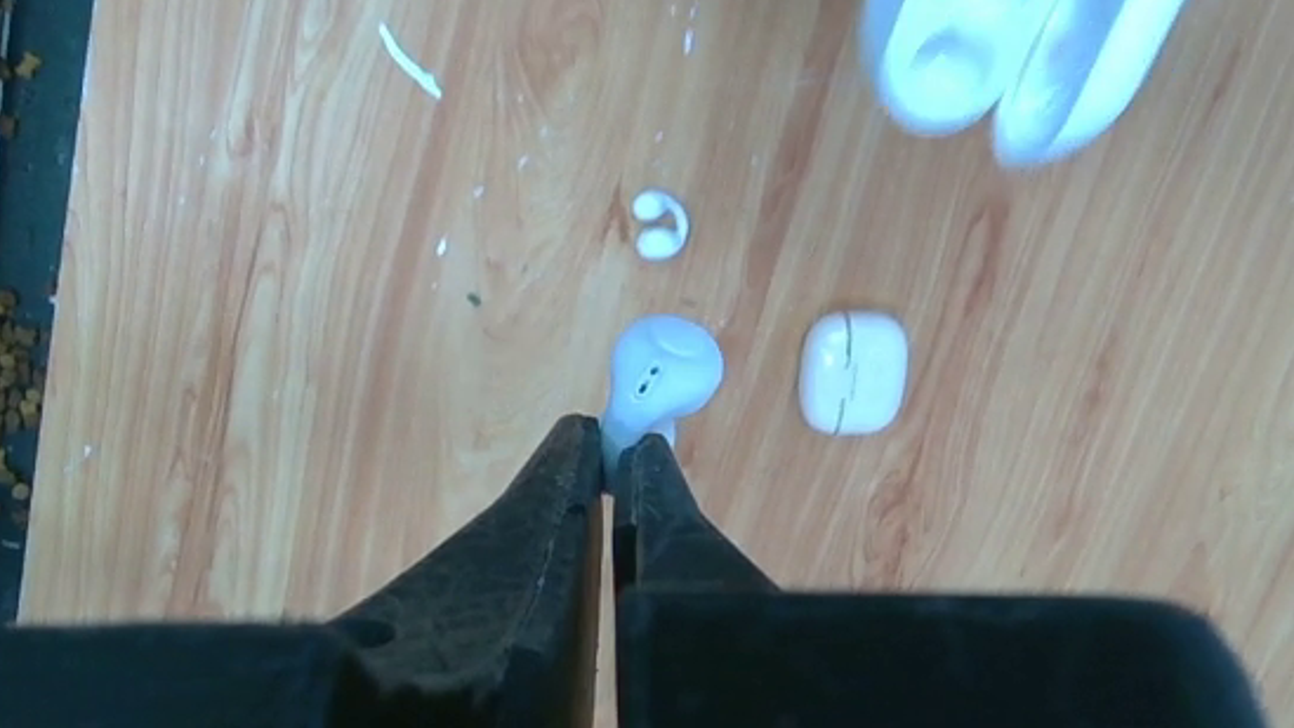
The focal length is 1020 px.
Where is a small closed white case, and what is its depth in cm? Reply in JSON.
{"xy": [854, 371], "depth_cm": 42.2}
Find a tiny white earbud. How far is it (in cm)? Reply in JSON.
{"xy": [663, 366], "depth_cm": 14.0}
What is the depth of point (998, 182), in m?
0.433
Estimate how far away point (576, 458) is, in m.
0.128
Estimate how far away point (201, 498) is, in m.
0.419
